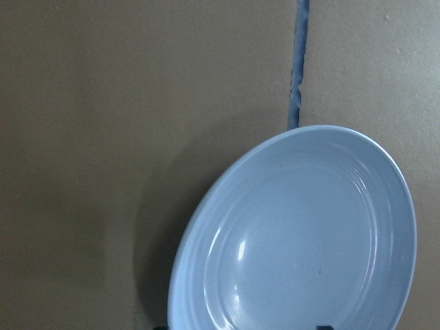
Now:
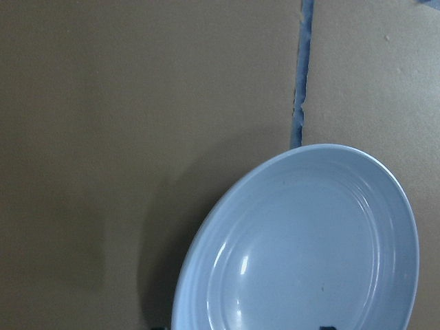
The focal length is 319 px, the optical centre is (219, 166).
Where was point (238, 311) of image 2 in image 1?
[235, 295]
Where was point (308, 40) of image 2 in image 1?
[305, 19]
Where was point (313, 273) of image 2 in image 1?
[311, 256]
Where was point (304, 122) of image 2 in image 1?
[301, 103]
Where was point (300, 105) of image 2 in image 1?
[298, 86]
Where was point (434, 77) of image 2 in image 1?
[434, 58]
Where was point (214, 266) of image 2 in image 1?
[210, 251]
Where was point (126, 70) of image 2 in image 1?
[117, 49]
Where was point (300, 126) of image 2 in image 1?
[297, 108]
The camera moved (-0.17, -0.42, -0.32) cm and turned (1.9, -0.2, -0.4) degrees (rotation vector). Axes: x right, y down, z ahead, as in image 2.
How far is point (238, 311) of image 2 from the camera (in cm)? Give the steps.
Match in image 1: (235, 295)
Lens distortion: small
Without the rotation = (235, 295) rotated by (-1.9, 0.2, 0.4) degrees = (235, 308)
Shift in x = 235 − 238 = -3 px, too small to triangulate
Estimated depth ≈ 20.7 cm
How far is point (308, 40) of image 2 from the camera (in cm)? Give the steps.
Match in image 1: (305, 19)
Lens distortion: small
Without the rotation = (305, 19) rotated by (-1.9, 0.2, 0.4) degrees = (306, 32)
Shift in y = 32 − 40 = -8 px, too small to triangulate
Estimated depth ≈ 21.9 cm
